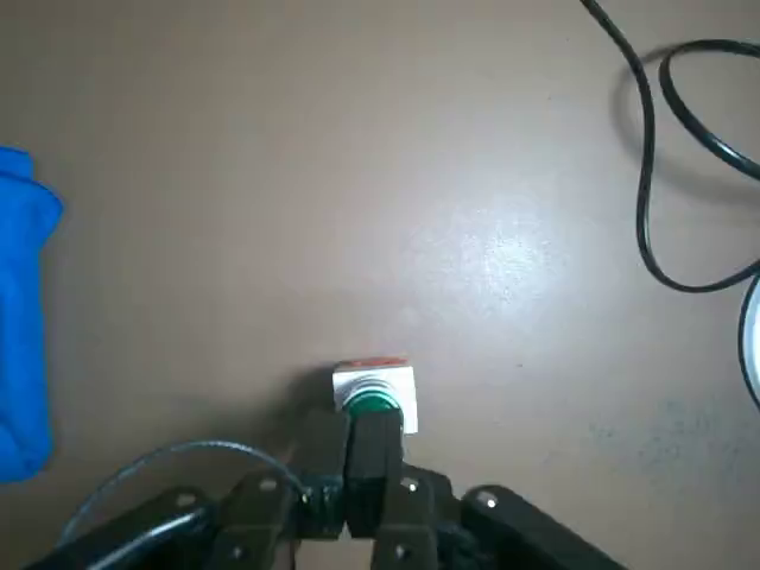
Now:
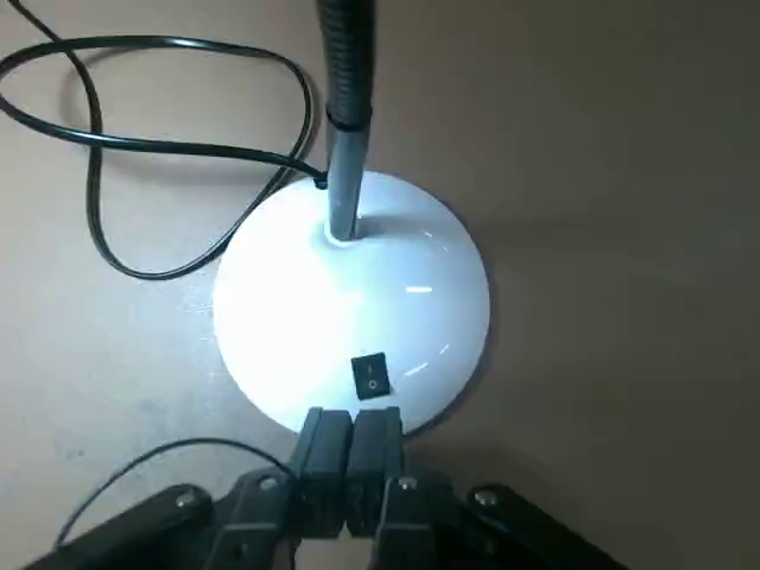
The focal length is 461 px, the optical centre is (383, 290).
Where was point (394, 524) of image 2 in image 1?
on the gripper
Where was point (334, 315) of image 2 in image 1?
out of view
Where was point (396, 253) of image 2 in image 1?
out of view
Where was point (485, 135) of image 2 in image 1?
out of view
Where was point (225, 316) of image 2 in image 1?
out of view
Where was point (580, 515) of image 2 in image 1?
out of view
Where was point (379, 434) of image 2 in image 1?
on the gripper
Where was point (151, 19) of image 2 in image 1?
[710, 18]
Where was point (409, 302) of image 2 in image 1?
out of view
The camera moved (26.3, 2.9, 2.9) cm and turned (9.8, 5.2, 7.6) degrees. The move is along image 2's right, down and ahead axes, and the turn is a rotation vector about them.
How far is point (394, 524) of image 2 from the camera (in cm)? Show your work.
Same point in image 1: it moves with the camera, so can't triangulate
Estimated depth: about 8.5 cm
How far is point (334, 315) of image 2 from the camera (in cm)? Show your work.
Same point in image 1: out of view, so can't triangulate
Estimated depth: about 22.5 cm
